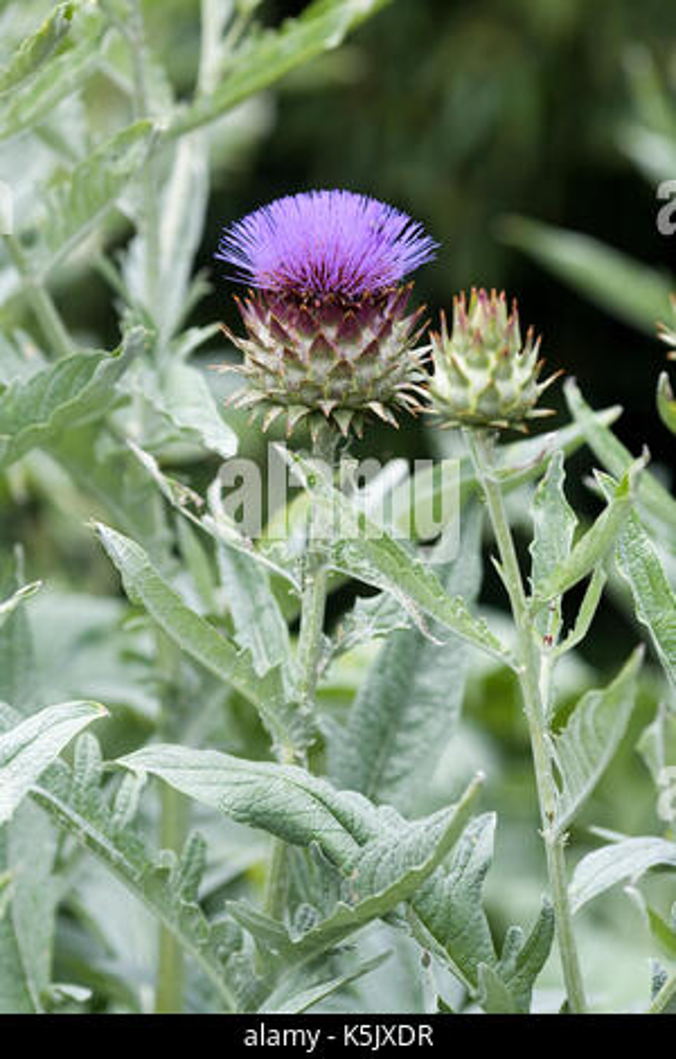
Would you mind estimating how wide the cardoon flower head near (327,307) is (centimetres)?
Roughly 5.8 centimetres
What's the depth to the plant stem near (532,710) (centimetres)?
Roughly 65.2 centimetres
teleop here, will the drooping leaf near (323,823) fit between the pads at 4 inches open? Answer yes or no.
Yes
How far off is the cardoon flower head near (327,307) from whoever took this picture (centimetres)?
Roughly 68.8 centimetres
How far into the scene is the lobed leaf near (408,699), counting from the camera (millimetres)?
Roughly 782 millimetres
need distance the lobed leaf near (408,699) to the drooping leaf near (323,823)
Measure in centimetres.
Roughly 13.1 centimetres
